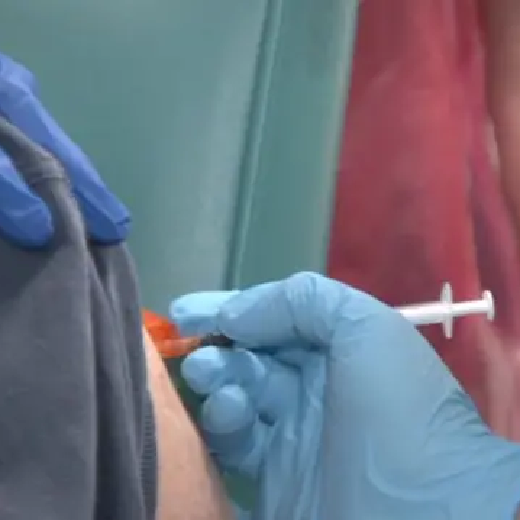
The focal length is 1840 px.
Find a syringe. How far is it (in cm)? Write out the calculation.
Position in the image: (410, 313)
Edge pixels: (158, 348), (494, 304)
Apparent size = √((494 - 158)² + (348 - 304)²) = 339 px
Physical size ≈ 12.5 cm
Depth = focal length × physical size / apparent size = 1840 × 12.5 / 339 = 67.8 cm
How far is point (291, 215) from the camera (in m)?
0.710
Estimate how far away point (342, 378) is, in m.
0.617
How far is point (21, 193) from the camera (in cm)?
51.0
